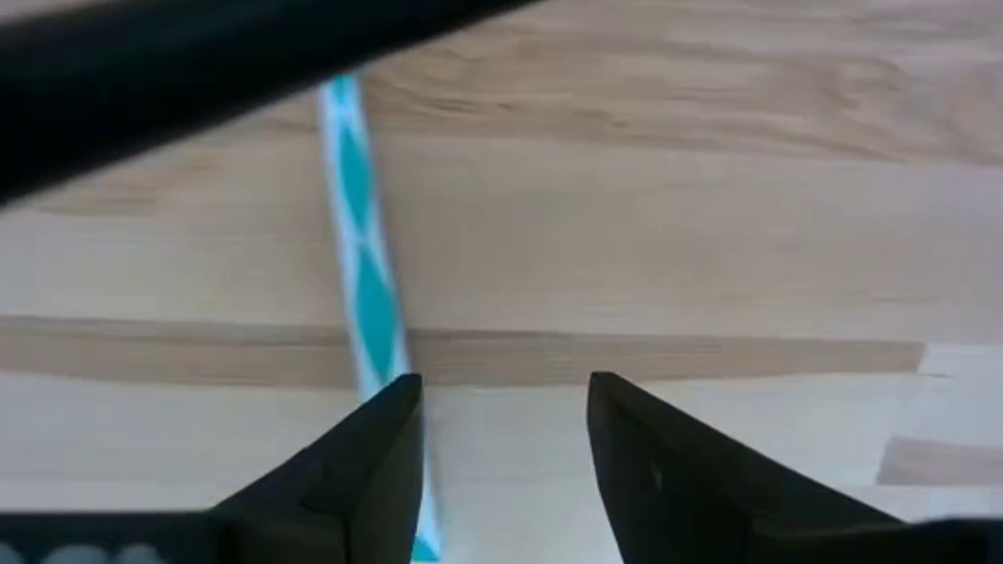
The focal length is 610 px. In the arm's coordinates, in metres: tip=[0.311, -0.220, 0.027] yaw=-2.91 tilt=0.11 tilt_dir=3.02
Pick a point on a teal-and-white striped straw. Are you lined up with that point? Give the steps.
Teal-and-white striped straw: pixel (361, 252)
Going straight down, the gripper lands at: (483, 314)
Error right in the image ≈ -0.028 m
Error up in the image ≈ 0.017 m
Image right, in the arm's axes = (cos(yaw), sin(yaw)) = (cos(-2.91), sin(-2.91)) = (-0.973, -0.230)
Image up, in the arm's axes = (-sin(yaw), cos(yaw)) = (0.230, -0.973)
Move = error right × image right + error up × image up = -0.028 × (-0.973, -0.230) + 0.017 × (0.230, -0.973) = (0.031, -0.010) m
Target = tip + move = (0.311, -0.220) + (0.031, -0.010) = (0.342, -0.230) m
Distance to move = √(0.031² + (-0.010)²) = 0.033 m
Lined up (within 0.02 m)? 0.033 ≥ 0.02, so no
